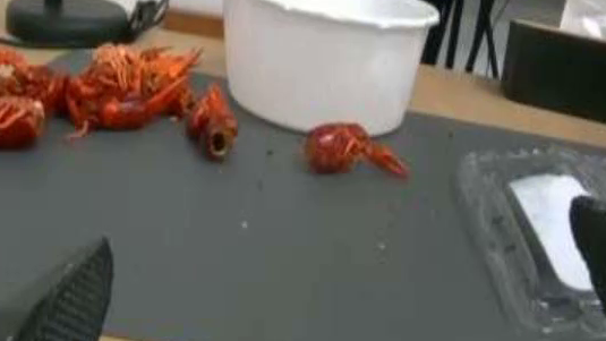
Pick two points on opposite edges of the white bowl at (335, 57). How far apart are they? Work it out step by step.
True size ≈ 18.2 cm
Opposite edges: (225, 37), (415, 72)
Size in the image = √((415 − 225)² + (72 − 37)²) = 193 px
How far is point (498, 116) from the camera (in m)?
0.663
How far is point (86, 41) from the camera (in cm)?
65.4
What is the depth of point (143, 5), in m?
0.754
